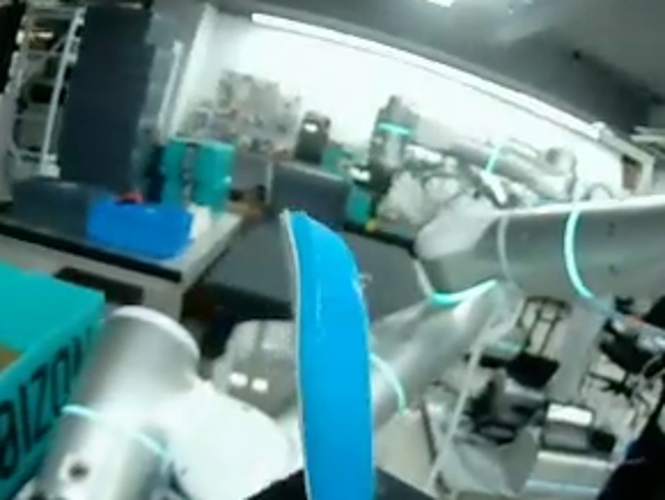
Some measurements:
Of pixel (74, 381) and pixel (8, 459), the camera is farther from pixel (74, 381).
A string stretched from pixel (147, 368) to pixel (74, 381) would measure thirty centimetres.
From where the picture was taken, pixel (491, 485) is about one hundred seventy-five centimetres away.
